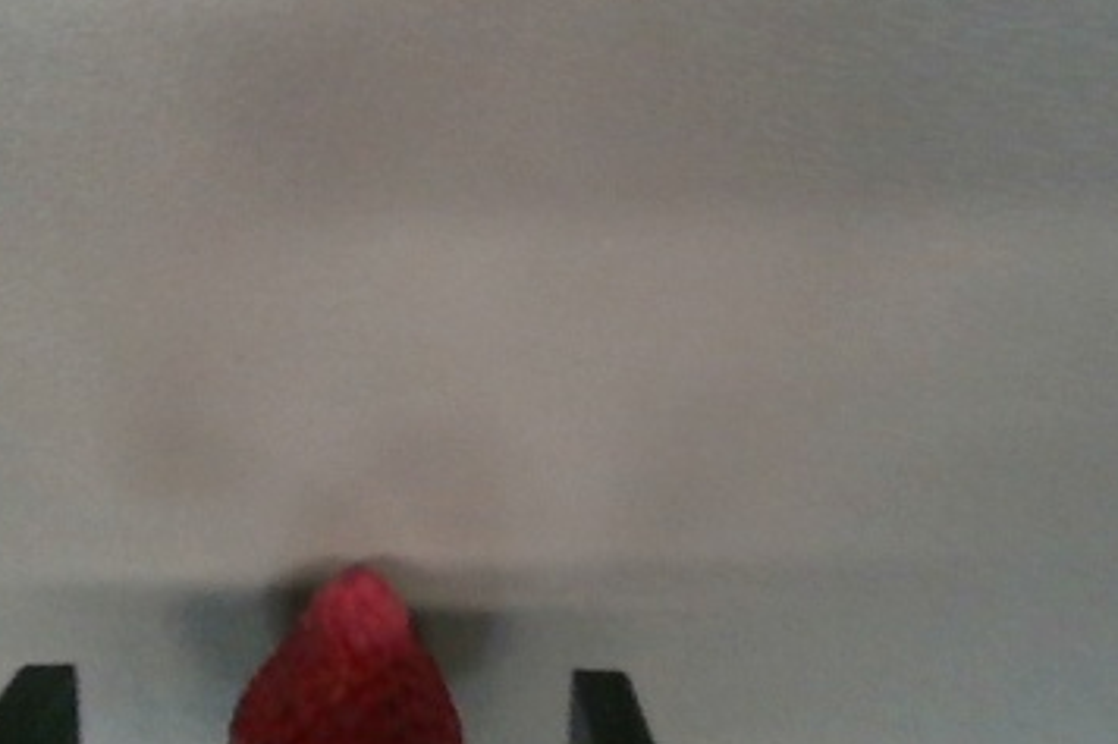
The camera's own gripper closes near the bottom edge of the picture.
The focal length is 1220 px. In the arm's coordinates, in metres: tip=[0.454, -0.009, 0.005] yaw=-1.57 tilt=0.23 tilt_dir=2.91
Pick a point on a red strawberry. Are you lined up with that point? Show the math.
Red strawberry: at (347, 726)
Spot straight below the gripper: (333, 726)
Error right in the picture ≈ 0.002 m
Error up in the picture ≈ 0.005 m
Picture right, in the arm's axes = (cos(yaw), sin(yaw)) = (cos(-1.57), sin(-1.57)) = (0.001, -1.000)
Picture up, in the arm's axes = (-sin(yaw), cos(yaw)) = (1.000, 0.001)
Move = error right * picture right + error up * picture up = 0.002 * (0.001, -1.000) + 0.005 * (1.000, 0.001) = (0.005, -0.002) m
Goal = tip + move = (0.454, -0.009) + (0.005, -0.002) = (0.459, -0.011) m
Length of the move = sqrt(0.005^2 + (-0.002)^2) = 0.005 m
Lined up (within 0.02 m)? 0.005 < 0.02, so yes
